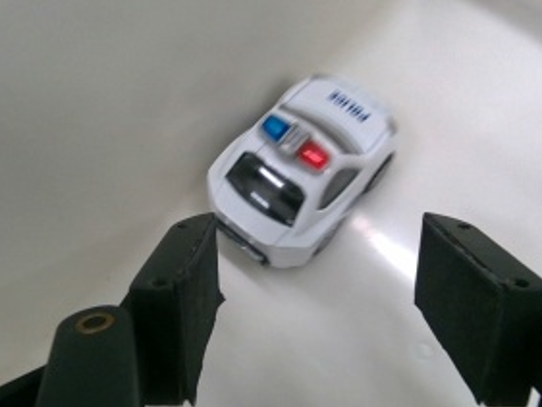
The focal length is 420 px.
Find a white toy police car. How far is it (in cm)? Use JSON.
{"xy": [305, 180], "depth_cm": 11.9}
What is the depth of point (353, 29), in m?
0.154
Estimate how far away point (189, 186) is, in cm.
14.3
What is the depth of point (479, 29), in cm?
15.7
